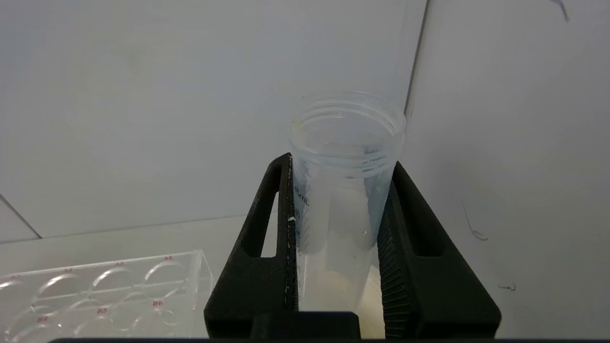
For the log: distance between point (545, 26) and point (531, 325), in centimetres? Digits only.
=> 16.3
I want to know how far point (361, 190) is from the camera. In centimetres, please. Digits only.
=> 9.4
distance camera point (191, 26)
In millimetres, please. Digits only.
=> 227
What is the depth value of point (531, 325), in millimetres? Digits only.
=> 179
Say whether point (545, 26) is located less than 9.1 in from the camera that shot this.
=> yes
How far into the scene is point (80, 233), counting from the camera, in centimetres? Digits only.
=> 34.7
